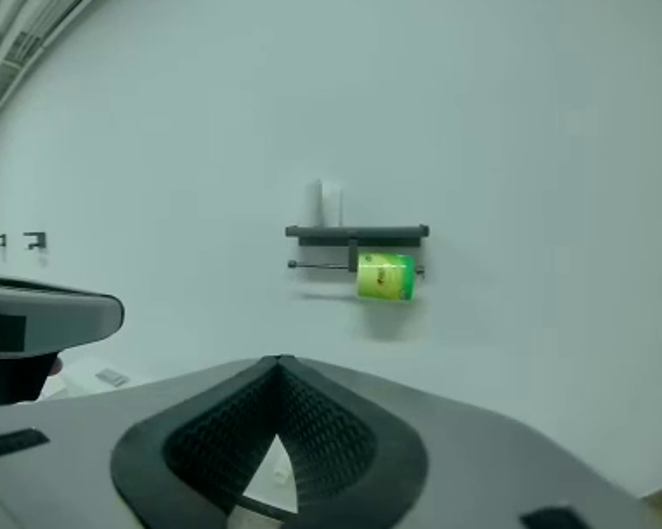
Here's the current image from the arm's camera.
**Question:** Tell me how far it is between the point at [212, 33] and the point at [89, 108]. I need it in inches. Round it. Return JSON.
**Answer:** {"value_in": 30}

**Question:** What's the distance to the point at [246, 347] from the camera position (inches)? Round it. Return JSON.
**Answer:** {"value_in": 28}

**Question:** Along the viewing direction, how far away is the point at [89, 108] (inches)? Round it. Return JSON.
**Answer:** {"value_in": 30}

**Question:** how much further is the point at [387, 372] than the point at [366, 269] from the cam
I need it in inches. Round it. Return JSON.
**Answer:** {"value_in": 5}

